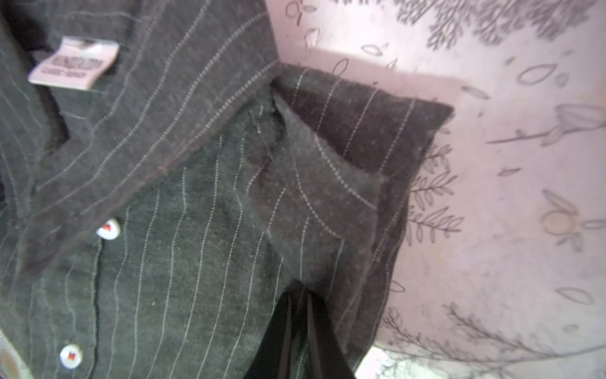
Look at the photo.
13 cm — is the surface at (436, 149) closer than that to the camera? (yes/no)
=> Yes.
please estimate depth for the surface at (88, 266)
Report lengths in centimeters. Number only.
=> 10.9
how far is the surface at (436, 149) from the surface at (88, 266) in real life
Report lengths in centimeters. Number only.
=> 16.8
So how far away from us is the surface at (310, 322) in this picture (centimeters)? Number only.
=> 7.7
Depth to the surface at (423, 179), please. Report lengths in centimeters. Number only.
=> 7.9
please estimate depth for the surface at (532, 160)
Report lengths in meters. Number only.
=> 0.068
